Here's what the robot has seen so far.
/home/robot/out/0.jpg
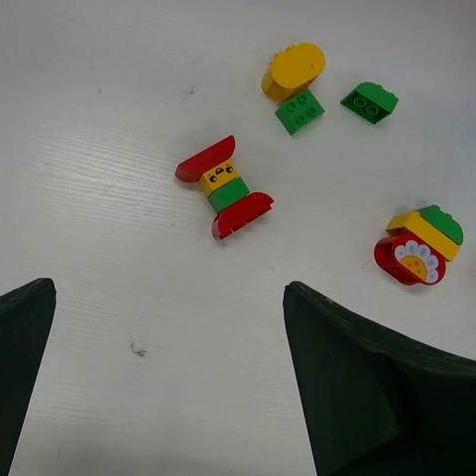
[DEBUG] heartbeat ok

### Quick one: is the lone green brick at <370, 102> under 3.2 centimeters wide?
No.

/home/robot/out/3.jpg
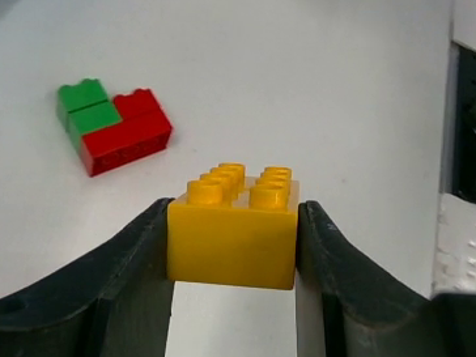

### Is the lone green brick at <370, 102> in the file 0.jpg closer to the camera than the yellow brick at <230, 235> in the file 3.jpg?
No.

